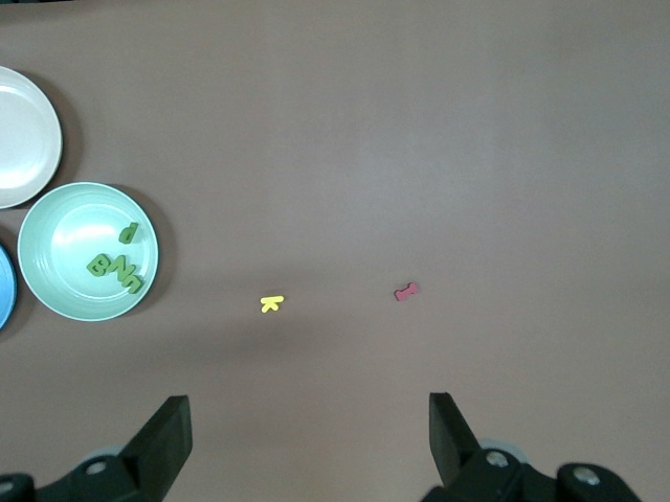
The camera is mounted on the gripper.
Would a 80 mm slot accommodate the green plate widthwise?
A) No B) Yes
A
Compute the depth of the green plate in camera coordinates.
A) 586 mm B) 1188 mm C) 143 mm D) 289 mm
A
